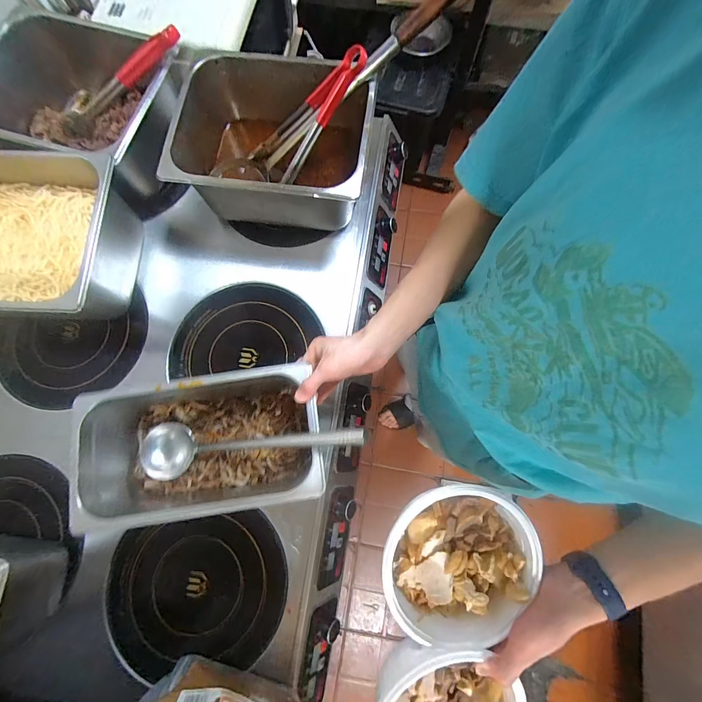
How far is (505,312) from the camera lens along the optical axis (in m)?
0.30

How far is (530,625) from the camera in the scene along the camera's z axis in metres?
0.34

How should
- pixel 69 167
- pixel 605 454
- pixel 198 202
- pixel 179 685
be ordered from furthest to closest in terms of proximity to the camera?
pixel 198 202 > pixel 69 167 > pixel 179 685 > pixel 605 454

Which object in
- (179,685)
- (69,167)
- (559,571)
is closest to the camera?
(559,571)

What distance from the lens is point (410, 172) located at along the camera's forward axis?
1.56 metres

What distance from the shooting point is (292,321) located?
63.3 centimetres

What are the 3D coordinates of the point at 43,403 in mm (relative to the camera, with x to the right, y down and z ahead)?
(-551, 94, 603)

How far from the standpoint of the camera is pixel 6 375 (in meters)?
0.61

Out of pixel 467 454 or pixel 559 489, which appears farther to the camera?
pixel 467 454

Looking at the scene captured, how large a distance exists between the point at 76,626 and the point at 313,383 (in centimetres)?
57.9

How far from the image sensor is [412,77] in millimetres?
1332

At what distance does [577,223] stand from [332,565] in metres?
0.58

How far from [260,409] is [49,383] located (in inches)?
15.74

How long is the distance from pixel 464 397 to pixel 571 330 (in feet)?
0.55

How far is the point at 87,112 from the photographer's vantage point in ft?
2.12

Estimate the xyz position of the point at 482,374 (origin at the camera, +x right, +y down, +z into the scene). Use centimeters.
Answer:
(14.1, 2.5, 36.2)

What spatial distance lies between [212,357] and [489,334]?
19.12 inches

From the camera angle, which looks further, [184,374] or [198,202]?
[198,202]

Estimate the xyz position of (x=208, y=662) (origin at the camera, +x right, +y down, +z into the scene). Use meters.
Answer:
(-0.206, 0.452, 0.489)

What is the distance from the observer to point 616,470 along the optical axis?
0.24 meters

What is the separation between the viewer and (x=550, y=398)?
289 millimetres

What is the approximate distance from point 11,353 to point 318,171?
66.8cm

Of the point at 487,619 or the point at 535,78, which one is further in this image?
the point at 487,619
